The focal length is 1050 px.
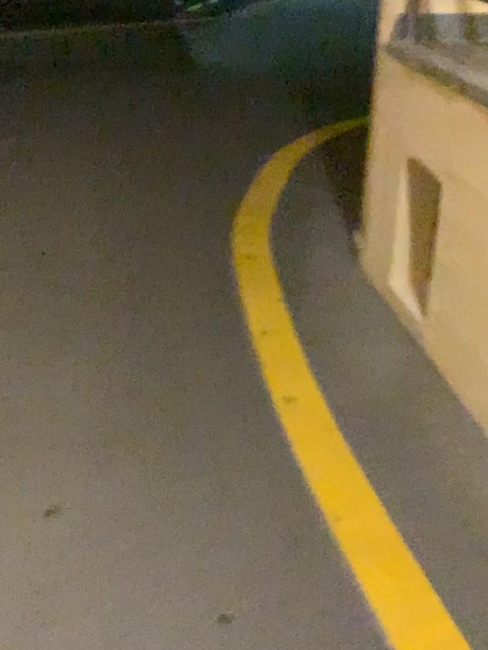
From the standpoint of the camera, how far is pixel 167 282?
402 centimetres

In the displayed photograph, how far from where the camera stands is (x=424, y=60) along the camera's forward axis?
3.49 meters

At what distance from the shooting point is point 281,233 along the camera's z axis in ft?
15.0

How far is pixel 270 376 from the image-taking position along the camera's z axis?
3.32m

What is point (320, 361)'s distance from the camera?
344 cm

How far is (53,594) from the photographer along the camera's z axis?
7.47ft

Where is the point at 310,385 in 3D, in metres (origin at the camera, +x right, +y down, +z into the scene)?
(0.20, 0.19, 3.27)

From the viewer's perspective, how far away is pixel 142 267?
416cm

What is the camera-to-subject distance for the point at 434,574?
2.42 metres

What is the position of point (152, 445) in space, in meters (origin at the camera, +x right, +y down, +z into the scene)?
(-0.25, 0.33, 2.90)

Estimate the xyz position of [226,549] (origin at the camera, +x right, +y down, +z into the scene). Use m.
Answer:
(-0.04, 0.52, 2.47)

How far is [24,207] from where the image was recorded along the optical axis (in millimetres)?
4778
